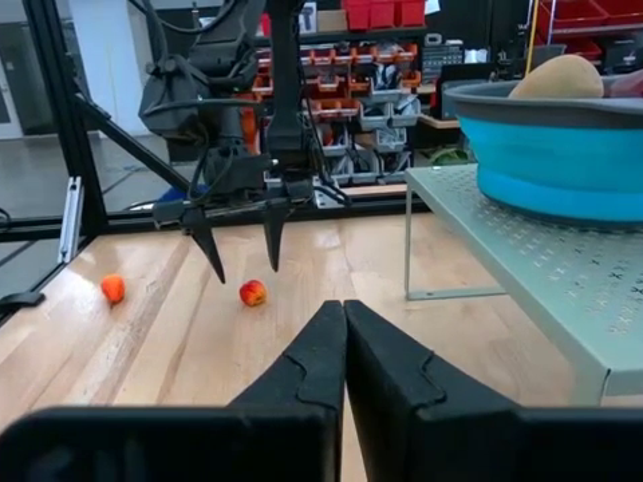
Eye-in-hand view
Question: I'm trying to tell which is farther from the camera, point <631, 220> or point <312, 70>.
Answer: point <312, 70>

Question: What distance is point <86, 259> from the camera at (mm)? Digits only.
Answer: 651

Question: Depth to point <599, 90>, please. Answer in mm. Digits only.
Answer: 260

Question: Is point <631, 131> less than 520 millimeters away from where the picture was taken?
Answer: yep

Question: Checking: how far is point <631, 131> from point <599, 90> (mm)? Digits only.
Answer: 61

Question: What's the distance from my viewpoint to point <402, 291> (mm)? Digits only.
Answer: 522

